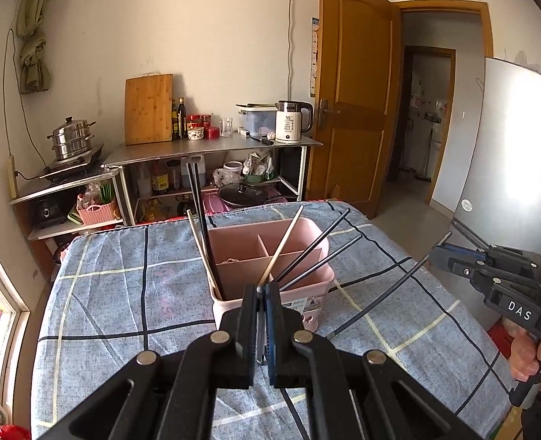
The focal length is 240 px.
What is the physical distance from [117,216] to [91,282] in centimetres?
83.5

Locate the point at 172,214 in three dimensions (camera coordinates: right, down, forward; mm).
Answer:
(-677, -45, 1544)

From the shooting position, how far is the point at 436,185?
238.7 centimetres

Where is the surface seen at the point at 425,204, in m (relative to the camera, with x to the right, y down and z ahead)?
(1.940, -0.207, 2.519)

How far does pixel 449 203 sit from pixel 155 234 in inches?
118.11

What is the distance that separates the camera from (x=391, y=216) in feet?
7.085

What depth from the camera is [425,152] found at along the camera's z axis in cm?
324.8

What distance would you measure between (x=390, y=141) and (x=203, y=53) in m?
1.544

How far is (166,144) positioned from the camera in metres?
1.226

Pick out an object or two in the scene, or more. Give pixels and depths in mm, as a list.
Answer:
- pink utensil basket [232, 273]: 272 mm
- wooden door [356, 110]: 1424 mm
- kettle [292, 121]: 1202 mm
- steel shelf [208, 148]: 1166 mm
- blue checked cloth [109, 295]: 333 mm

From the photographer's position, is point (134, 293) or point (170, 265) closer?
point (134, 293)

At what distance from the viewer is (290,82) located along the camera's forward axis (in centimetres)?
151.2

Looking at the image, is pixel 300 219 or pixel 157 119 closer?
pixel 300 219

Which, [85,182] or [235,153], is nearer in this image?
[85,182]

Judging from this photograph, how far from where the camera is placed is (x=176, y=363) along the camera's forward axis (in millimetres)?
66

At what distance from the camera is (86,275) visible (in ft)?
1.181

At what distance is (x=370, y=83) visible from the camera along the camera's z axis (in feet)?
4.444

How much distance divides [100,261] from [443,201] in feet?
10.349
